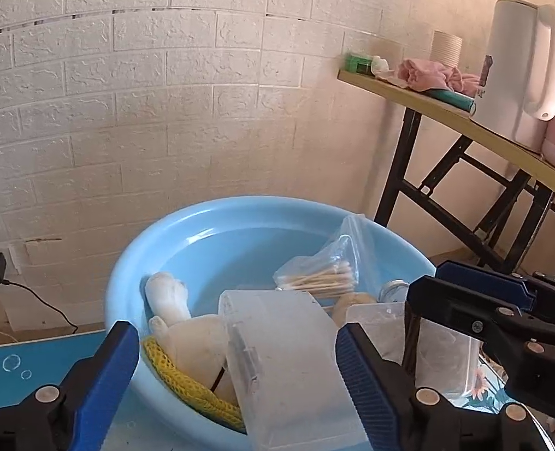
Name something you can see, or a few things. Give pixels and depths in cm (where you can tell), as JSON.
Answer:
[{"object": "folding side table", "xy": [479, 135], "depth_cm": 42.1}, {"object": "large clear plastic case", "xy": [288, 391]}, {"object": "light-blue basin", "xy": [124, 277], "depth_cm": 20.1}, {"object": "yellow net", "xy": [190, 387]}]

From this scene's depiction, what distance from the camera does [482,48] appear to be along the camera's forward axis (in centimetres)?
84.8

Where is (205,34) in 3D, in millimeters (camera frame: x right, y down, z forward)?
(-127, -367, 556)

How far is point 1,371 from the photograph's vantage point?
197 mm

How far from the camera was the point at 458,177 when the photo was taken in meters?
1.113

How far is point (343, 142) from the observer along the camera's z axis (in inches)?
32.51

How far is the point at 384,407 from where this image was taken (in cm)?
7.3

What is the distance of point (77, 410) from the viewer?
5.9 cm

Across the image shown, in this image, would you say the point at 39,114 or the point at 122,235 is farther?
the point at 122,235

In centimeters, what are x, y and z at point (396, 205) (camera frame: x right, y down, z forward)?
(38.9, -6.8, 104.7)

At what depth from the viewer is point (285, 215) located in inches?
12.90

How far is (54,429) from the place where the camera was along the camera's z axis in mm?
54

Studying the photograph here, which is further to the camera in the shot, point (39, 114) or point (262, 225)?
point (39, 114)

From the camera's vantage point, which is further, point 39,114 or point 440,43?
point 440,43

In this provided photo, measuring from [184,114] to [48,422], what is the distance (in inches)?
25.52

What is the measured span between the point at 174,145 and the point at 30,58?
0.350 m

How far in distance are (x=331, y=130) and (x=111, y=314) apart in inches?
28.41

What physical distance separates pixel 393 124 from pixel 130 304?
85.2cm
